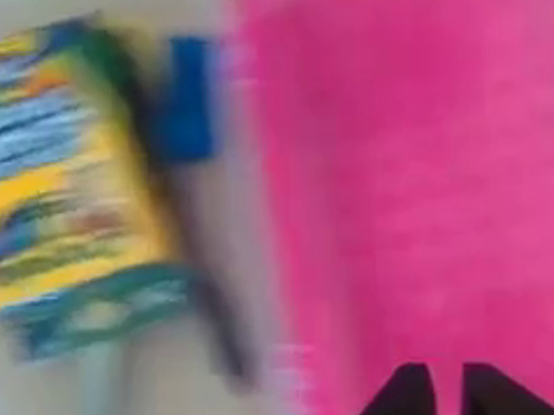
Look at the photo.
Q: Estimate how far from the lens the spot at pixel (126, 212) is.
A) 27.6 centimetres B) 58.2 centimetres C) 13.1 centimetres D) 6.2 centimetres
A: A)
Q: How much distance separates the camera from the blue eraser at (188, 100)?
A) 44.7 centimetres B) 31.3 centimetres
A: B)
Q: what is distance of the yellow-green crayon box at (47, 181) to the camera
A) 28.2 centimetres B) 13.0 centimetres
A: A)
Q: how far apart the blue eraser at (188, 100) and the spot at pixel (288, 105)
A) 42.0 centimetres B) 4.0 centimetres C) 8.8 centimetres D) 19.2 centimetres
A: B)
